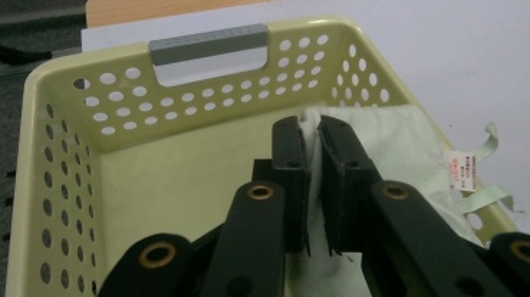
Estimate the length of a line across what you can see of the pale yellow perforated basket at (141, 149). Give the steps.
Physical size ≈ 22.1 cm
Opposite edges: (15, 209), (351, 23)
Size in pixels = √((351 − 15)² + (209 − 23)²) = 384 px
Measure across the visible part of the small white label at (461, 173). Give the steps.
Physical size ≈ 1.7 cm
Opposite edges: (461, 152), (461, 190)
Size in pixels = 190 − 152 = 38 px
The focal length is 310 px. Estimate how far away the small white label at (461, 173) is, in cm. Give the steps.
Depth = focal length × physical size / size in pixels = 310 × 1.7 / 38 = 13.9 cm
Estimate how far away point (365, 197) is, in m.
0.077
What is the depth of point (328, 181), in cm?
8.8
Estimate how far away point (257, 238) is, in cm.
5.8
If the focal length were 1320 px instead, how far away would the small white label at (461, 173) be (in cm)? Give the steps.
Depth = focal length × physical size / size in pixels = 1320 × 1.7 / 38 = 59.1 cm
